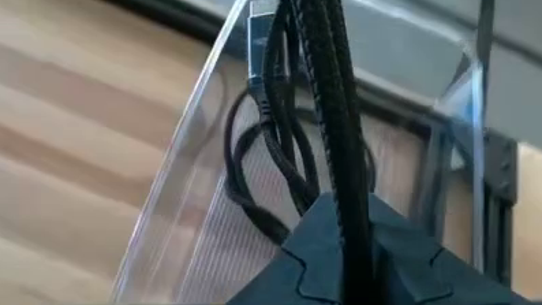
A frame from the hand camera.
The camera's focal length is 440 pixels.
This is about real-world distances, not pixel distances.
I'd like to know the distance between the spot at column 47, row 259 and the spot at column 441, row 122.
approx. 29.4 cm
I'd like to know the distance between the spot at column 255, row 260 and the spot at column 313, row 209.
approx. 21.0 cm
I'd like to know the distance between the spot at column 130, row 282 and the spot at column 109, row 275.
approx. 1.2 cm
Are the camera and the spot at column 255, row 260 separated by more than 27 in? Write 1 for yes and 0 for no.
0
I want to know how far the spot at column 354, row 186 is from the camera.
approx. 7.8 cm
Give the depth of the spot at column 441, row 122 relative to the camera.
approx. 35.2 cm
